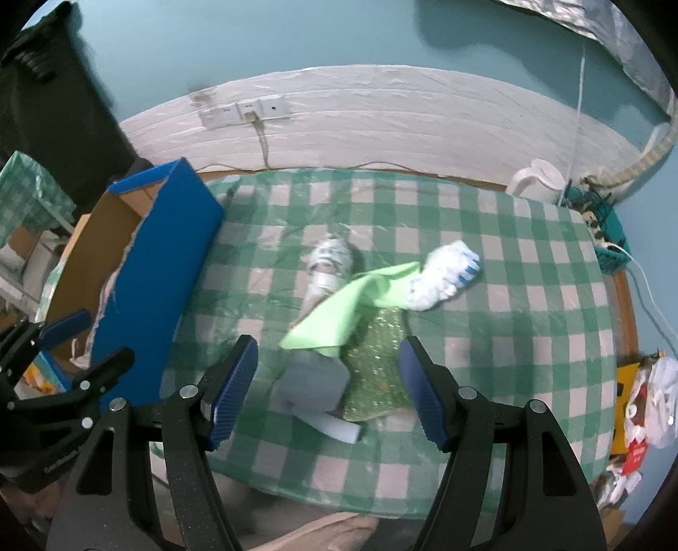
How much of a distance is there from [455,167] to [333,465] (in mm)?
864

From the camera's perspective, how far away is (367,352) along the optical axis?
9.91 inches

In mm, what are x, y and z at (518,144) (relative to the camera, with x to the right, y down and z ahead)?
(581, -399, 569)

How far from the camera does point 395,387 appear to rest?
0.232 m

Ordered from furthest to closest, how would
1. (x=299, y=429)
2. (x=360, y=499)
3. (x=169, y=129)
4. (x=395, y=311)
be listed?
(x=169, y=129), (x=395, y=311), (x=299, y=429), (x=360, y=499)

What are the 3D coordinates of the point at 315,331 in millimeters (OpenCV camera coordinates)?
(-11, 50, 228)

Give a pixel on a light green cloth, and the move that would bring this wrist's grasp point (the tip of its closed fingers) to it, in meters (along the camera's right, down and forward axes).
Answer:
(339, 312), offset (0.009, -0.003, 0.103)

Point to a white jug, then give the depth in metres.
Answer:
[538, 180], 0.481 metres

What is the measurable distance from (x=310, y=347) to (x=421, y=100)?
0.696 m

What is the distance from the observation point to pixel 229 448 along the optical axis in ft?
0.689

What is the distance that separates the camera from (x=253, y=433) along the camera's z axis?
22.1cm

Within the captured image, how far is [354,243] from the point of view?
0.322 meters

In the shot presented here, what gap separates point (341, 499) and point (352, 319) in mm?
174

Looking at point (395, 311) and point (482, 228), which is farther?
point (482, 228)

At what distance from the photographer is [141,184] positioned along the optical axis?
1.006ft

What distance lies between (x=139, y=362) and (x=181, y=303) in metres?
0.092

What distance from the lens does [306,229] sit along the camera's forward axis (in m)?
0.336

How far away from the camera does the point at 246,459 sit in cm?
20.3

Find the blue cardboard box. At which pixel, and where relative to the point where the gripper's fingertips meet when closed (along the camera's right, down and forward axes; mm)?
[157,254], offset (-183, -58, 108)

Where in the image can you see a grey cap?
(312, 384)

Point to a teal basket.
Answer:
(610, 250)

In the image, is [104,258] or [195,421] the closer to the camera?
[195,421]
